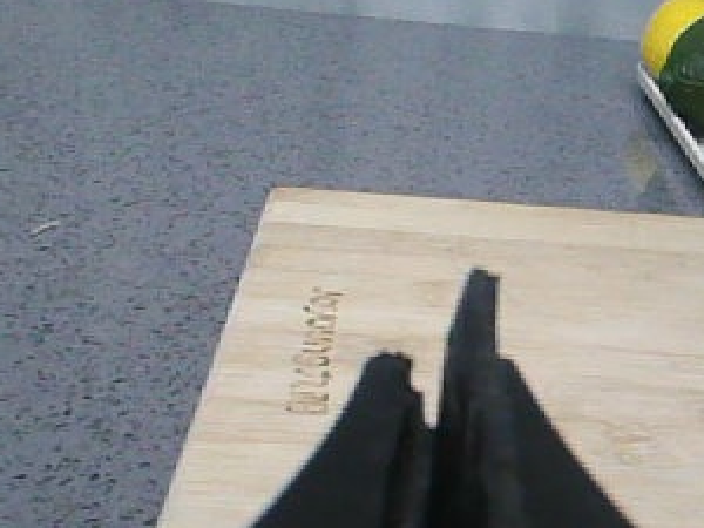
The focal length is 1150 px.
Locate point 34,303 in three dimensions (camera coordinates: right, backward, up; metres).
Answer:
(-0.096, -0.364, -0.012)

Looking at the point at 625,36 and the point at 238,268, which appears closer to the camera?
the point at 238,268

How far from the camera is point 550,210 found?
0.416 m

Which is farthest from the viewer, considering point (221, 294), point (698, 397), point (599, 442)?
point (221, 294)

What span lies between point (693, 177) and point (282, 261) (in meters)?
0.238

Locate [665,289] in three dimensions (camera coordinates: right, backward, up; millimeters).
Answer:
(99, -359, -8)

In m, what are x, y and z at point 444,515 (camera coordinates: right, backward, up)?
(0.009, -0.115, -0.025)

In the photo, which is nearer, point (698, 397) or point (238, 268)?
point (698, 397)

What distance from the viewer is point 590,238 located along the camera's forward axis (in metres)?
0.395

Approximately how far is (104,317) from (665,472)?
0.577 feet

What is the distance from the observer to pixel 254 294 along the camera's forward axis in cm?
34.0

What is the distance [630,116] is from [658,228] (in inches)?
8.22

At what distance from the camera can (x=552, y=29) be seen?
77.5 centimetres

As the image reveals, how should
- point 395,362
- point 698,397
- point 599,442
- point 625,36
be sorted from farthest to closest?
point 625,36
point 698,397
point 599,442
point 395,362

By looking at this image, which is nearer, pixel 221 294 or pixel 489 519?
pixel 489 519

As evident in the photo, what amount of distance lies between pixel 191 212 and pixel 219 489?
7.89 inches

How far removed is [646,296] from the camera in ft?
1.164

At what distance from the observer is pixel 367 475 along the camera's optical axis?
95 millimetres

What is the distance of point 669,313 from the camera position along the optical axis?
345 millimetres

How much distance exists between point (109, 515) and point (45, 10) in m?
0.519

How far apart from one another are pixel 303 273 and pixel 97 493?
0.102 m

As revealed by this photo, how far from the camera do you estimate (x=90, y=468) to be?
288 millimetres

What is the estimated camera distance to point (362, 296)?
13.51 inches
